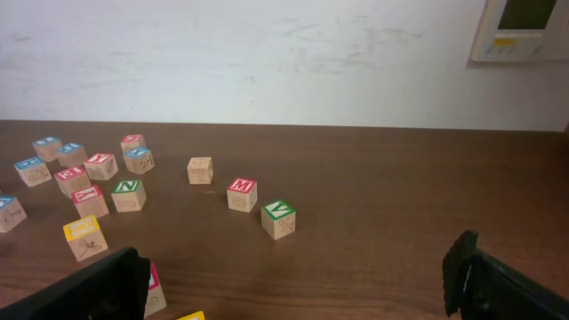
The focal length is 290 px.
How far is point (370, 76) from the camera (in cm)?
56.7
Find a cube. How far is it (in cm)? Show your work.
Pixel: (84, 235)
Edge pixels: (78, 220), (92, 255)
Apparent size = √((92 - 78)² + (255 - 220)²) = 38 px
True size ≈ 4.1 cm
Distance from the camera = focal length · true size / apparent size = 290 · 4.1 / 38 = 31.3 cm
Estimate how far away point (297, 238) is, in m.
0.336
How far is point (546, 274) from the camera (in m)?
0.295
